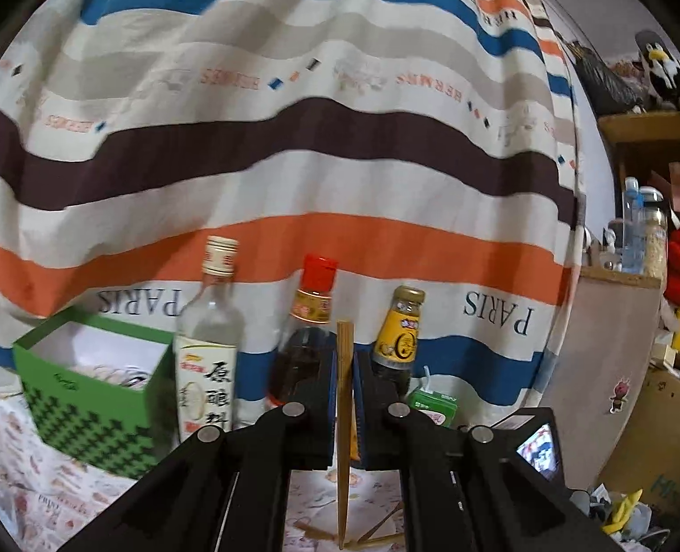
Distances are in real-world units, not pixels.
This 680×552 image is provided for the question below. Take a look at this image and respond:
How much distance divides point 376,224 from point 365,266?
0.047 metres

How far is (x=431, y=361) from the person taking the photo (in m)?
0.359

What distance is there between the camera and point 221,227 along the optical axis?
0.967 ft

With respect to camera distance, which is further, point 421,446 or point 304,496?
point 304,496

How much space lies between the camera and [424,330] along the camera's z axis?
13.31 inches

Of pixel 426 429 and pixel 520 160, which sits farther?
pixel 520 160

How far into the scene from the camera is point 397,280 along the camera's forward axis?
298 mm

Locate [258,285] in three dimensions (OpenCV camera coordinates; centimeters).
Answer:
(-8.0, 0.9, 26.3)

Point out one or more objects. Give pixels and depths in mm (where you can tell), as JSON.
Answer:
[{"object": "patterned tablecloth", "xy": [39, 491]}, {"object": "striped cloth", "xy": [298, 143], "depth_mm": 249}, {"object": "wooden chopstick", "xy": [344, 434], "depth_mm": 122}, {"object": "green open-topped box", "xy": [92, 388]}]

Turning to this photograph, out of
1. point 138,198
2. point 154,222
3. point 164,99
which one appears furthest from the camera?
point 154,222

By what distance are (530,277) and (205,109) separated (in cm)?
40.4

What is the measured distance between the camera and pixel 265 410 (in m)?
0.284

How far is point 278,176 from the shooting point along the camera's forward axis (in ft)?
0.826

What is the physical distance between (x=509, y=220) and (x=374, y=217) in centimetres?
18.9

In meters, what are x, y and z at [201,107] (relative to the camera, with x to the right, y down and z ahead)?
(-0.136, -0.168, 0.207)

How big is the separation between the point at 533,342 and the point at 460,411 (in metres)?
0.150

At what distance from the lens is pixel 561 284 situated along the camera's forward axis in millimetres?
330

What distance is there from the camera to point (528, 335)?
0.272 meters
